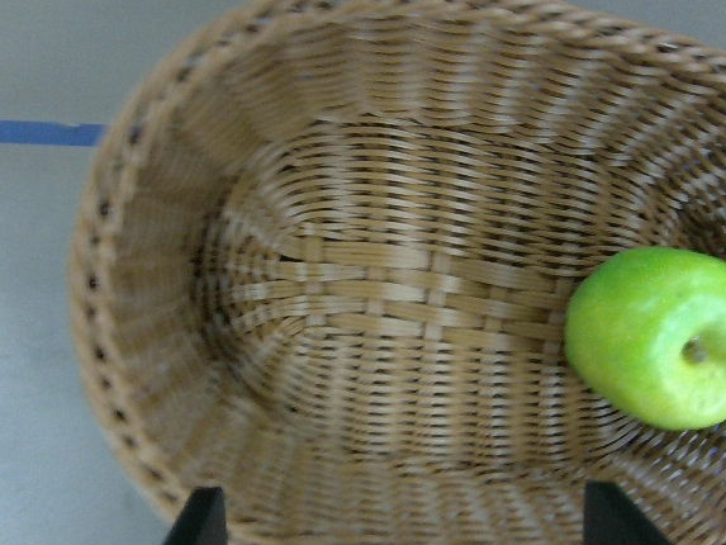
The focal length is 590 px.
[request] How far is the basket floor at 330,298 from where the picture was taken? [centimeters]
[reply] 28.0 cm.
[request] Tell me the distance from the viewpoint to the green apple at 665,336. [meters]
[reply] 0.245 m.
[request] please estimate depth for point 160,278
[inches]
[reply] 9.6 in.
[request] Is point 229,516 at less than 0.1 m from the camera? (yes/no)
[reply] No.
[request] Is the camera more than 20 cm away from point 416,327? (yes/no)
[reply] Yes.
